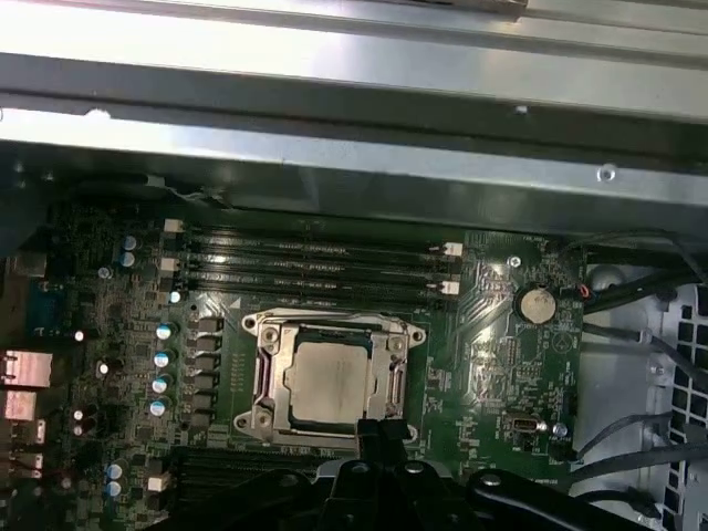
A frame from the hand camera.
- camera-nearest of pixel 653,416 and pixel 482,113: pixel 482,113
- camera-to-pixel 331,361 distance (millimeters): 242
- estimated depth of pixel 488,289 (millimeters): 254
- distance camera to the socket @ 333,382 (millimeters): 242
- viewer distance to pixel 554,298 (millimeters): 256
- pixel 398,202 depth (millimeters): 198
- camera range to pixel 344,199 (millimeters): 204
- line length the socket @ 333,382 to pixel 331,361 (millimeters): 12
